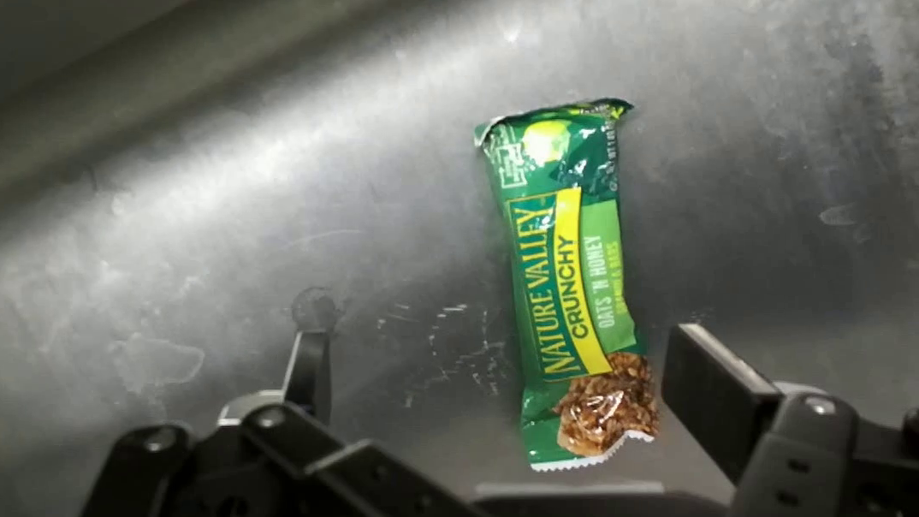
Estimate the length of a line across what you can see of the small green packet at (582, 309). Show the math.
Physical size ≈ 12.8 cm
Opposite edges: (550, 108), (607, 458)
Size in the image = √((607 − 550)² + (458 − 108)²) = 355 px
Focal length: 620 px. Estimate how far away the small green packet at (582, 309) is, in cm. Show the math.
Distance from the camera = focal length × physical size / size in the image = 620 × 12.8 / 355 = 22.4 cm
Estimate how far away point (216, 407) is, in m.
0.246
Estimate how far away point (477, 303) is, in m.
0.239
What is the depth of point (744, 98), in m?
0.223
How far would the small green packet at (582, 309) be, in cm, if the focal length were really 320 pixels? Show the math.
Distance from the camera = focal length × physical size / size in the image = 320 × 12.8 / 355 = 11.5 cm
